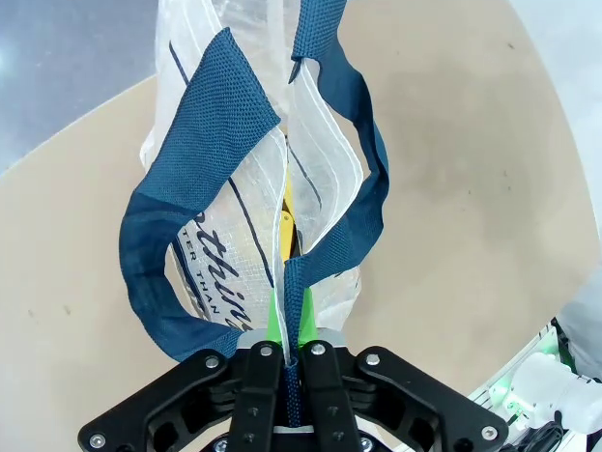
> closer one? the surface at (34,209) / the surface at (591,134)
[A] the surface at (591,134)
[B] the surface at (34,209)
B
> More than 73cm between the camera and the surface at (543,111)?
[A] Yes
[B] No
B
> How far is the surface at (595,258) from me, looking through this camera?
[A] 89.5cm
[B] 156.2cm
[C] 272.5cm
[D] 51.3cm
D
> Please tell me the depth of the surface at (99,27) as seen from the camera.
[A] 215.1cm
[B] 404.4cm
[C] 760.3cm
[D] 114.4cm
D
